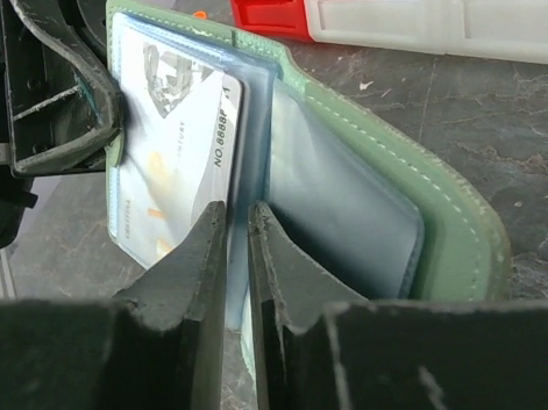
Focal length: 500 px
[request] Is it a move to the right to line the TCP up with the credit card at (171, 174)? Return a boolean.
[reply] false
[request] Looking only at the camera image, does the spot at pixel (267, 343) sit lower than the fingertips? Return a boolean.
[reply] true
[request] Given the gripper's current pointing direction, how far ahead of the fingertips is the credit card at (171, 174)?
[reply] 16 mm
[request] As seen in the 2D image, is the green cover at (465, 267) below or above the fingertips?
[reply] below
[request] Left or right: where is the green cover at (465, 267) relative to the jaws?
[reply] right
